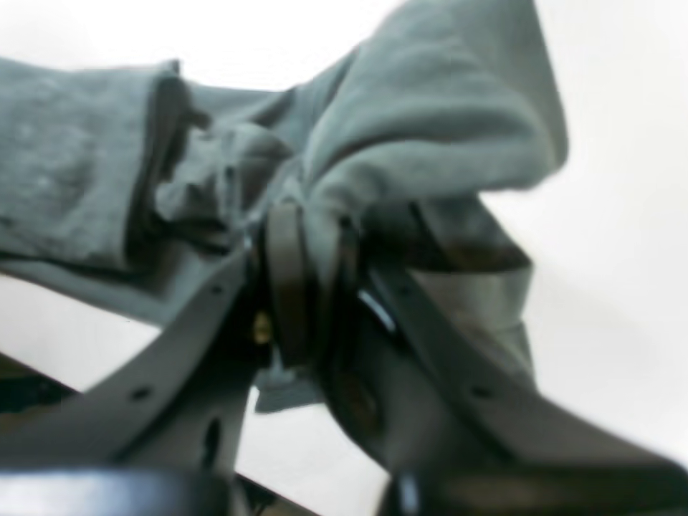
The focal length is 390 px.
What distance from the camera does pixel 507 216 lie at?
0.214 meters

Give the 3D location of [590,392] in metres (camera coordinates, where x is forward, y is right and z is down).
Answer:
(0.205, 0.122, 0.067)

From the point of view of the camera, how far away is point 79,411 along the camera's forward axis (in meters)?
0.051

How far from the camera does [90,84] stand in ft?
0.743

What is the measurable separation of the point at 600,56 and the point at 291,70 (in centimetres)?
16.5

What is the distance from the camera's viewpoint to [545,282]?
0.689ft

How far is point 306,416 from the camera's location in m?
0.227

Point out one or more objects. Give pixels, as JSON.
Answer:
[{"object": "t-shirt", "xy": [34, 157]}]

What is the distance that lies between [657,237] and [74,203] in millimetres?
310

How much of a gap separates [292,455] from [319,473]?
0.018 meters

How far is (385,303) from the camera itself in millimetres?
81

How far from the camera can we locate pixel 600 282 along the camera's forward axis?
20.7 cm

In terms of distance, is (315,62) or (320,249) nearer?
(320,249)

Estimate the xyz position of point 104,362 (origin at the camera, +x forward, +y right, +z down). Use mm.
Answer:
(239, -153, 67)

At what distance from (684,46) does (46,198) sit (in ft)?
1.150

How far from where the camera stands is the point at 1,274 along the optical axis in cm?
26.0

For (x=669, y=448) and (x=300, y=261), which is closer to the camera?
(x=300, y=261)
